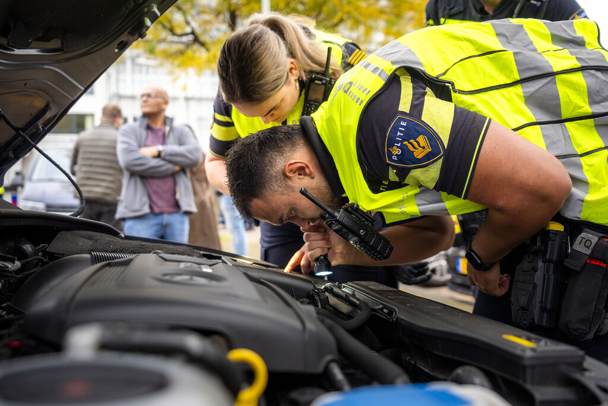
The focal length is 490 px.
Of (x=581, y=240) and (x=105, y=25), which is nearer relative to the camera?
(x=581, y=240)

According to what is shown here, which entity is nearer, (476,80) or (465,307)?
(476,80)

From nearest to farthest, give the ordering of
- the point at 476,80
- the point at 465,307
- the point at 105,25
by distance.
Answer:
the point at 476,80, the point at 105,25, the point at 465,307

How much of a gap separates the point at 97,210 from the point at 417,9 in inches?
189

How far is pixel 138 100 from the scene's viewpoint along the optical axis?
19.1 m

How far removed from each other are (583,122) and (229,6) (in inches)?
230

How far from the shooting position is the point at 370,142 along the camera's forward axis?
126cm

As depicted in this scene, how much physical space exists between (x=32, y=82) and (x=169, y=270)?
108 cm

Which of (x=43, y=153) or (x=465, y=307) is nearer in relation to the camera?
(x=43, y=153)

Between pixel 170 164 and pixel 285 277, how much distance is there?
2591 millimetres

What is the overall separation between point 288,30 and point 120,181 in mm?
2861

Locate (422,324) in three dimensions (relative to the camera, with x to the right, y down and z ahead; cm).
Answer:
(24, 25, 102)

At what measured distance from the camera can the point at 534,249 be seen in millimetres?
1430

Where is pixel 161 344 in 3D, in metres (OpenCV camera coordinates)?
(-0.19, 0.19, 0.65)

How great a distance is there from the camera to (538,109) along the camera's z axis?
1.36 m

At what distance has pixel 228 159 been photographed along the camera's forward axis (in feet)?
5.58

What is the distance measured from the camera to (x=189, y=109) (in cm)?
1947

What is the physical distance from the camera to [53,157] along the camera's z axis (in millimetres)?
7066

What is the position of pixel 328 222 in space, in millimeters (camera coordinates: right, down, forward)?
(74, 57, 1476)

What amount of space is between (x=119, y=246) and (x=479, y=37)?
1254mm

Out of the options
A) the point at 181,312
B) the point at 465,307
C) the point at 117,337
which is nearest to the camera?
the point at 117,337

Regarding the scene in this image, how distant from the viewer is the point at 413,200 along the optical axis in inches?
54.2

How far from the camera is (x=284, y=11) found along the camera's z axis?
2525 millimetres
